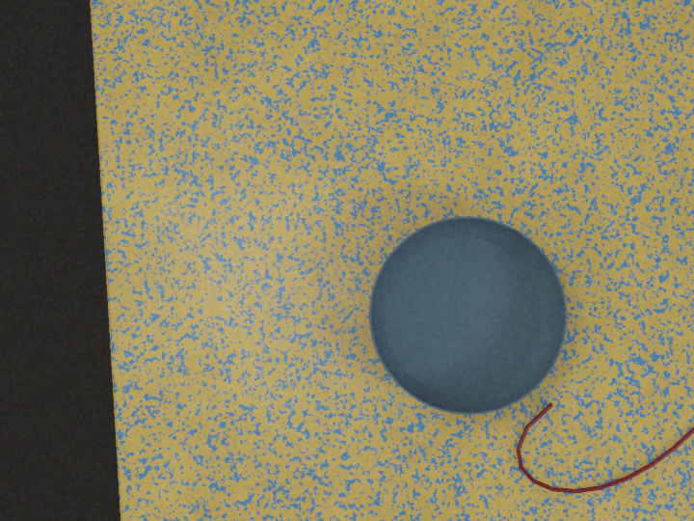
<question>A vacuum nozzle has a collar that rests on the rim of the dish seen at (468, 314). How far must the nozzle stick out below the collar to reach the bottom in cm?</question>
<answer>3 cm.</answer>
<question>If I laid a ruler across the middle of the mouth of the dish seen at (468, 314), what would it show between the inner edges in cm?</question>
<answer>14 cm.</answer>
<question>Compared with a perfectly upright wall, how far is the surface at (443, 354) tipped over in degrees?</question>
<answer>90°.</answer>
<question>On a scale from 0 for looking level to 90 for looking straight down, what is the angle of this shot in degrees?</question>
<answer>85°.</answer>
